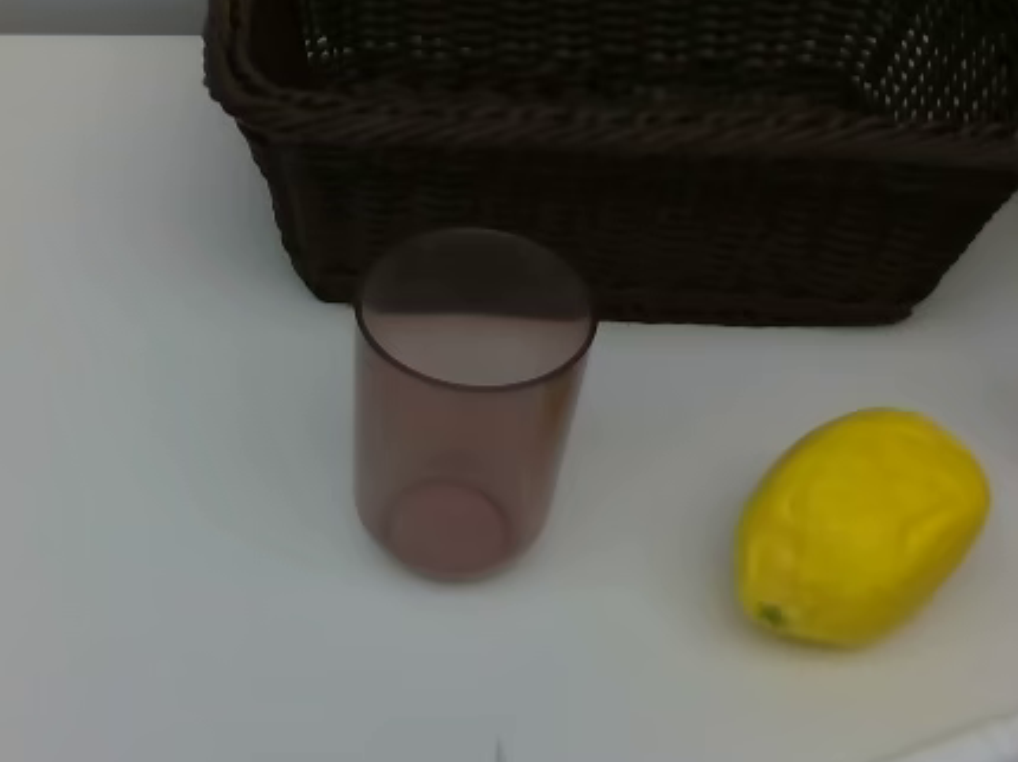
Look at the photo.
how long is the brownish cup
around 10.9 centimeters
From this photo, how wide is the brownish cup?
around 6.2 centimeters
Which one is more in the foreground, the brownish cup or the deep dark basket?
the brownish cup
